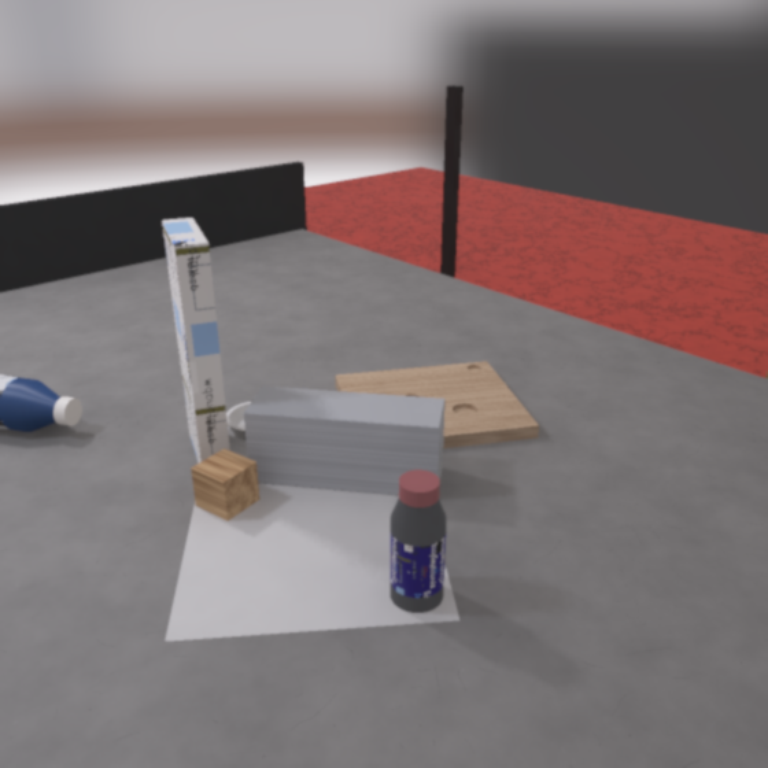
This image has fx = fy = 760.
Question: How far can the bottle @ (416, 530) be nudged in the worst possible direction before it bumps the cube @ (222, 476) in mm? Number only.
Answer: 171

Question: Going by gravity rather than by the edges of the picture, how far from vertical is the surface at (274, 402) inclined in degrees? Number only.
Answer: 90

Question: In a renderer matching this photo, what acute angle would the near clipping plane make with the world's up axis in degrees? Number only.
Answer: 26

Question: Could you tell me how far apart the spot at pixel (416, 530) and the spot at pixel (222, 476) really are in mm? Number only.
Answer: 212

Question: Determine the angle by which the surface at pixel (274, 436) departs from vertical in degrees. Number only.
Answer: 0

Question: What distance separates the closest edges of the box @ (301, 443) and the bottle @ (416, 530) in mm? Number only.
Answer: 111

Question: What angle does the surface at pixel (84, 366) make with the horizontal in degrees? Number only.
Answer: 0

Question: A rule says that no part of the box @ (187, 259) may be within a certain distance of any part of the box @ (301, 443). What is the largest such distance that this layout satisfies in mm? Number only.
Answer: 22

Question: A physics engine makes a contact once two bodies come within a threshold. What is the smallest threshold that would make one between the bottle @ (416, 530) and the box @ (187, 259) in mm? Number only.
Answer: 228

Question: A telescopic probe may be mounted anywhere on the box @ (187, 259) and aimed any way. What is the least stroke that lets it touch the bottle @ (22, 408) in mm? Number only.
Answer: 119

